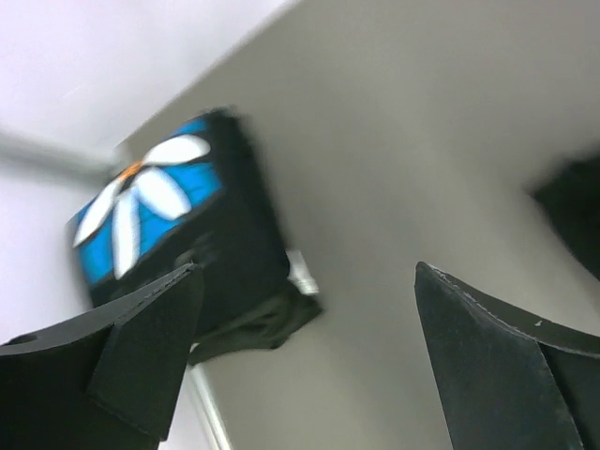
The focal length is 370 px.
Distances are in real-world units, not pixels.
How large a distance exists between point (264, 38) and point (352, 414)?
41.2 centimetres

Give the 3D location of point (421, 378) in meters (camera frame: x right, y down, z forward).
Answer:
(0.104, 0.136, 0.325)

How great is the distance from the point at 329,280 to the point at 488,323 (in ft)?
0.92

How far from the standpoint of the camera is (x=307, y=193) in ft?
1.25

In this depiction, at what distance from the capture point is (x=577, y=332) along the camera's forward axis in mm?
80

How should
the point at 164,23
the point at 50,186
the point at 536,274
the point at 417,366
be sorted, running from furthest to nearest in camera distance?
the point at 50,186, the point at 164,23, the point at 417,366, the point at 536,274

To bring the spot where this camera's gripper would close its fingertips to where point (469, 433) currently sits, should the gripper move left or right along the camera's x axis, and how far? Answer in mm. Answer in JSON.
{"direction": "right", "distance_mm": 44}

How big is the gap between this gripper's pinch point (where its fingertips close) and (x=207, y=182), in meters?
0.21

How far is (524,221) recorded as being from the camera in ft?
1.00

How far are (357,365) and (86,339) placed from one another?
307 mm

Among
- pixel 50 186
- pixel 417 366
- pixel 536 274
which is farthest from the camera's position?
pixel 50 186

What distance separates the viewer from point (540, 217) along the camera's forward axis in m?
0.30

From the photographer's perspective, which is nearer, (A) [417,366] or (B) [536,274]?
(B) [536,274]

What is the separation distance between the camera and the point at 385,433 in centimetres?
33.1

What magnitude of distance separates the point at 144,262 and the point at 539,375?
0.36m

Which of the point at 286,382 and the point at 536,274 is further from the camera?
the point at 286,382

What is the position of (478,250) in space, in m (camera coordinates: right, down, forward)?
(0.151, 0.022, 0.317)

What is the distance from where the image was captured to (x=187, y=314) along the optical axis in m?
0.13

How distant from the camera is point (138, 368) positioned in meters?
0.10

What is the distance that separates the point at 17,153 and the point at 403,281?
444 millimetres

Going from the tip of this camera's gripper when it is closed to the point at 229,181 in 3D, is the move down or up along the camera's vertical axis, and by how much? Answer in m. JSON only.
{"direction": "up", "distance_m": 0.058}

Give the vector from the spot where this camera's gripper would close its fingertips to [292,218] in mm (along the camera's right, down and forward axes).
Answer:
(-14, -26, 236)

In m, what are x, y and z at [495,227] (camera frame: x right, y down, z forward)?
(0.164, 0.002, 0.314)

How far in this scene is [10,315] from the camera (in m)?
0.34

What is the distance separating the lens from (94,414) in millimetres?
77

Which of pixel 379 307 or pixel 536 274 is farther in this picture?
pixel 379 307

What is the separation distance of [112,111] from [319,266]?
31.0 centimetres
